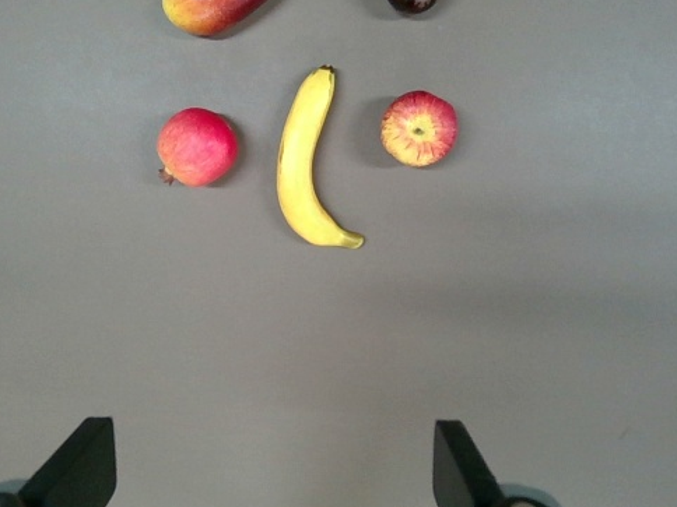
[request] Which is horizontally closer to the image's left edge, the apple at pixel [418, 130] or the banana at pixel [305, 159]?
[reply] the banana
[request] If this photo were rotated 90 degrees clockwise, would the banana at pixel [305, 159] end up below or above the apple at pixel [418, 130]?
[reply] above
